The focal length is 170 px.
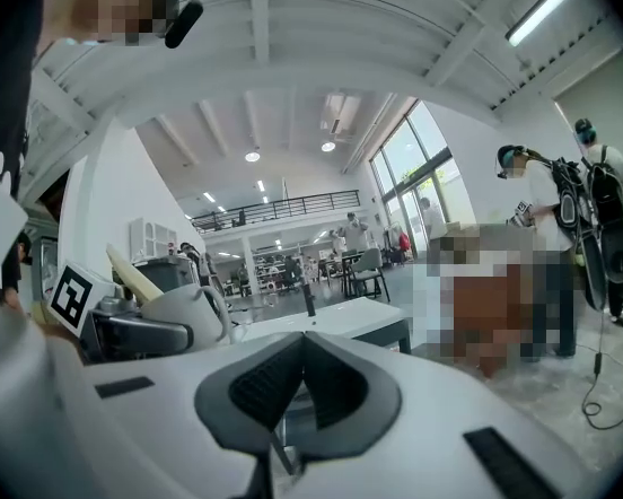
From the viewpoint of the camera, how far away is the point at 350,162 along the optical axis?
21.891 ft

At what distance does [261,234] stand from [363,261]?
552.7cm

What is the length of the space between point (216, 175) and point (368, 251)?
7326 mm

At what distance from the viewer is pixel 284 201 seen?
7136 millimetres

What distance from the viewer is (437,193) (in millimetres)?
4056

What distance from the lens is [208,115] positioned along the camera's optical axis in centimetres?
417.9

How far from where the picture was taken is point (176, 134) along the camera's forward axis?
433.6cm

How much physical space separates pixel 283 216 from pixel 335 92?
489.6cm

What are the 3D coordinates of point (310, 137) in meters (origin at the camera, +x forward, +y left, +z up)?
(6.121, 0.010, 4.527)

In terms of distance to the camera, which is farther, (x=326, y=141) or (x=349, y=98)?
(x=326, y=141)

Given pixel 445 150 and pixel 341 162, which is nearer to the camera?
pixel 445 150

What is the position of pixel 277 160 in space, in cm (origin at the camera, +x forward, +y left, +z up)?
(692.6, 151.1, 392.0)

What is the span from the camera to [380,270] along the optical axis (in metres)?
2.439

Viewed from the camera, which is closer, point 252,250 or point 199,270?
point 199,270

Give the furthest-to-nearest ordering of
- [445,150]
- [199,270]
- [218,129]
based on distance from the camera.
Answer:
[218,129], [445,150], [199,270]

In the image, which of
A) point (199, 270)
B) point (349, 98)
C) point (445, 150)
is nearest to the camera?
point (199, 270)

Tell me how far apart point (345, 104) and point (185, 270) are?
5944mm

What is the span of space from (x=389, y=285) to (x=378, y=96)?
5.339 meters

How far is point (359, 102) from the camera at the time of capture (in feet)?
13.669

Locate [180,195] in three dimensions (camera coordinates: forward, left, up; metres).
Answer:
(6.265, 5.860, 2.402)

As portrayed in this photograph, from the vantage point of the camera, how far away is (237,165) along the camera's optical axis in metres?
6.618

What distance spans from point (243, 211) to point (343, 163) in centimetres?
507.5

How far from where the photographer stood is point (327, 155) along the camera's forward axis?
7.162 m
